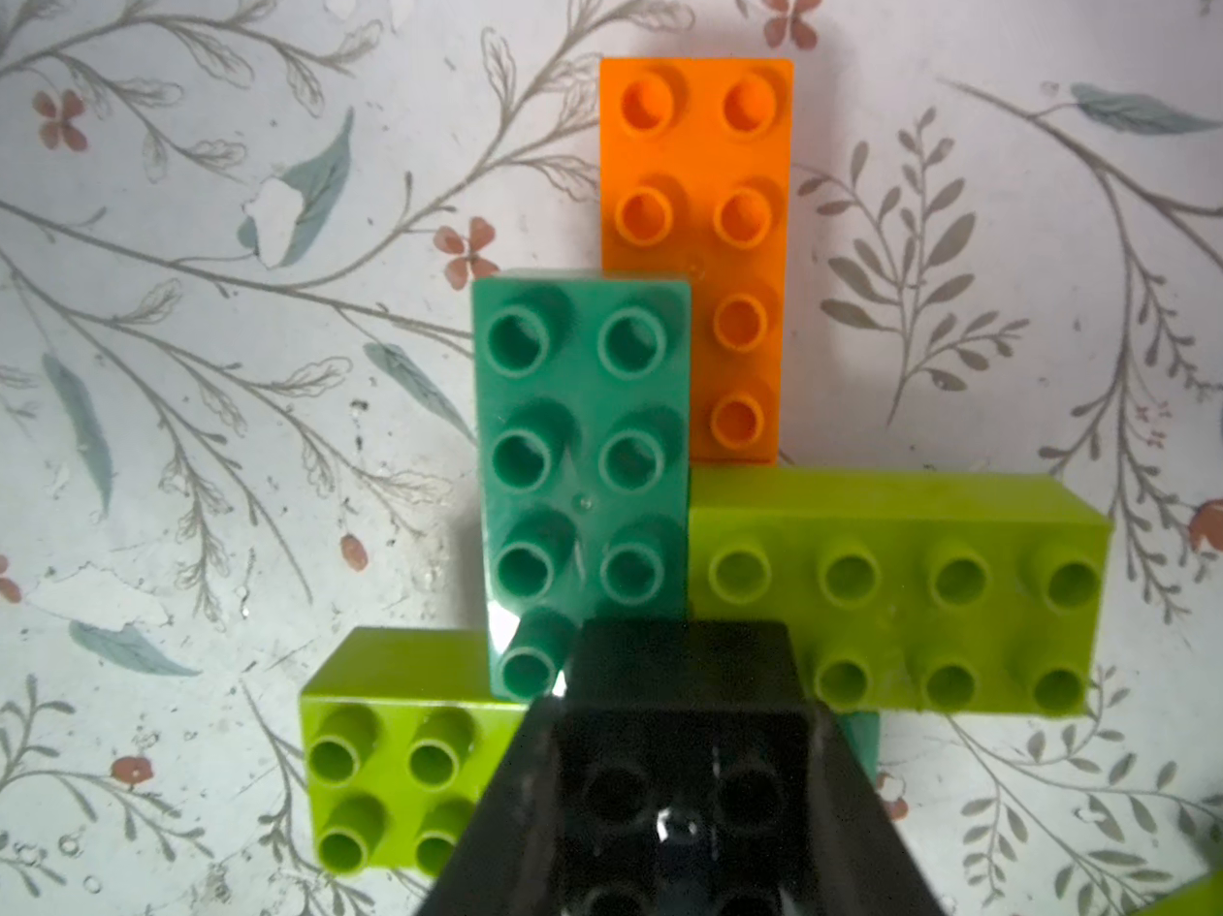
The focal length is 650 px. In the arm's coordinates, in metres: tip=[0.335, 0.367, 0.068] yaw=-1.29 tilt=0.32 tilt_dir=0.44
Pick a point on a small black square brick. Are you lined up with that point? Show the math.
Small black square brick: at (681, 849)
Spot straight below the gripper: (686, 741)
Offset right in the picture ~ 0.000 m
Offset up in the picture ~ -0.002 m
Picture right, in the arm's axes = (cos(yaw), sin(yaw)) = (cos(-1.29), sin(-1.29)) = (0.277, -0.961)
Picture up, in the arm's axes = (-sin(yaw), cos(yaw)) = (0.961, 0.277)
Move = offset right * picture right + offset up * picture up = 0.000 * (0.277, -0.961) + (-0.002) * (0.961, 0.277) = (-0.002, -0.001) m
Target = tip + move = (0.335, 0.367) + (-0.002, -0.001) = (0.333, 0.366) m
Distance to move = sqrt((-0.002)**2 + (-0.001)**2) = 0.002 m
Lined up (within 0.02 m)? 0.002 < 0.02, so yes
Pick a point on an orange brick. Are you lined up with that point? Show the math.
Orange brick: at (695, 205)
Spot straight below the gripper: (686, 741)
Offset right in the picture ~ 0.000 m
Offset up in the picture ~ 0.073 m
Picture right, in the arm's axes = (cos(yaw), sin(yaw)) = (cos(-1.29), sin(-1.29)) = (0.277, -0.961)
Picture up, in the arm's axes = (-sin(yaw), cos(yaw)) = (0.961, 0.277)
Move = offset right * picture right + offset up * picture up = 0.000 * (0.277, -0.961) + 0.073 * (0.961, 0.277) = (0.070, 0.020) m
Target = tip + move = (0.335, 0.367) + (0.070, 0.020) = (0.405, 0.387) m
Distance to move = sqrt(0.070**2 + 0.020**2) = 0.073 m
Lined up (within 0.02 m)? 0.073 >= 0.02, so no
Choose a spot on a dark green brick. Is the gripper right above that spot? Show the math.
Dark green brick: at (579, 447)
Spot straight below the gripper: (686, 741)
Offset right in the picture ~ -0.016 m
Offset up in the picture ~ 0.039 m
Picture right, in the arm's axes = (cos(yaw), sin(yaw)) = (cos(-1.29), sin(-1.29)) = (0.277, -0.961)
Picture up, in the arm's axes = (-sin(yaw), cos(yaw)) = (0.961, 0.277)
Move = offset right * picture right + offset up * picture up = -0.016 * (0.277, -0.961) + 0.039 * (0.961, 0.277) = (0.033, 0.026) m
Target = tip + move = (0.335, 0.367) + (0.033, 0.026) = (0.368, 0.393) m
Distance to move = sqrt(0.033**2 + 0.026**2) = 0.042 m
Lined up (within 0.02 m)? 0.042 >= 0.02, so no
